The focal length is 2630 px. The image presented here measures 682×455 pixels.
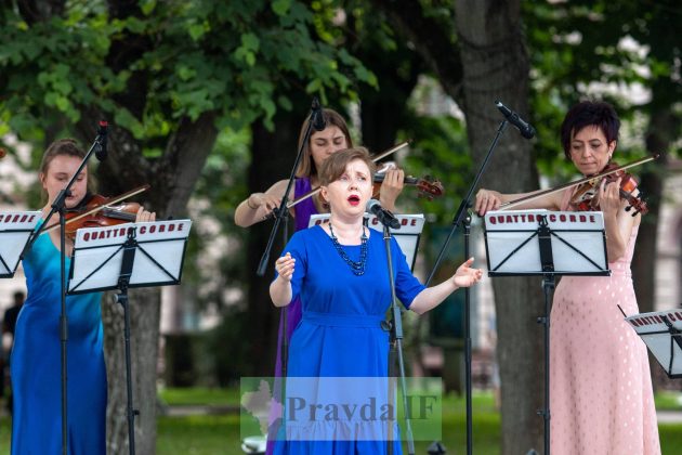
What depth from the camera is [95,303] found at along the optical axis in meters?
14.0

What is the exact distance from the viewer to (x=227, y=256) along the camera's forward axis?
54000 millimetres

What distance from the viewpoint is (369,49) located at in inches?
1106

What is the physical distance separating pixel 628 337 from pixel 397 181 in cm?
139

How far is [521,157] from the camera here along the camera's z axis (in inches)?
779

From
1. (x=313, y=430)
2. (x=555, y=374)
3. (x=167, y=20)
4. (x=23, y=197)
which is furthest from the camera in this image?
(x=23, y=197)

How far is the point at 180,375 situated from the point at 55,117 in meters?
35.7

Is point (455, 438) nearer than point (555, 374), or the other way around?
point (555, 374)

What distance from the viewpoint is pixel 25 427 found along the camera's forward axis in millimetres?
13797

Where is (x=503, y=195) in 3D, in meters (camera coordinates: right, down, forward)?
(0.88, -0.17, 14.21)

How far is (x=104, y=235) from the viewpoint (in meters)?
12.7

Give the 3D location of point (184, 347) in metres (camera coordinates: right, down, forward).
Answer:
(-3.26, 2.49, 54.91)

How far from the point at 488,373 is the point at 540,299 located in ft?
118

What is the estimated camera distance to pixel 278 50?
62.6 feet

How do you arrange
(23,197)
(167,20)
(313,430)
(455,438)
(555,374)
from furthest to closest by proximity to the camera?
(23,197) → (455,438) → (167,20) → (555,374) → (313,430)

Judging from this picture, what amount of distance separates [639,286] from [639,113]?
566 cm

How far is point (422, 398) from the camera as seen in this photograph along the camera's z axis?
11.5 meters

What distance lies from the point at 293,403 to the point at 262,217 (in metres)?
2.65

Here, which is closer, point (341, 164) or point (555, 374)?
point (341, 164)

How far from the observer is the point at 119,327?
63.0ft

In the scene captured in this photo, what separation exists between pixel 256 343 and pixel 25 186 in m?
20.2

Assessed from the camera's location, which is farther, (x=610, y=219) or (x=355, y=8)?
(x=355, y=8)

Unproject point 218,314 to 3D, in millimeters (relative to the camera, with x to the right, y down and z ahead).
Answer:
(-2480, 1759, 53156)
